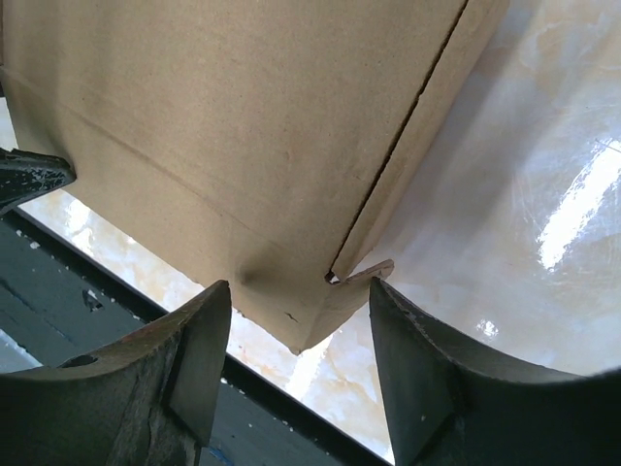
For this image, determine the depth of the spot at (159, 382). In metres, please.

approximately 0.07 metres

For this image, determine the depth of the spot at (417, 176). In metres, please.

approximately 0.16 metres

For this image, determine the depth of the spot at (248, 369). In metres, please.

approximately 0.23 metres

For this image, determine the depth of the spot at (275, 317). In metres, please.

approximately 0.15 metres

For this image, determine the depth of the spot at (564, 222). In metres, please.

approximately 0.14 metres

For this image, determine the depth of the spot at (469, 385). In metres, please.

approximately 0.06 metres

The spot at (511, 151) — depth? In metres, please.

approximately 0.14 metres

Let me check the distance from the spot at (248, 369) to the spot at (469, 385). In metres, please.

approximately 0.19 metres

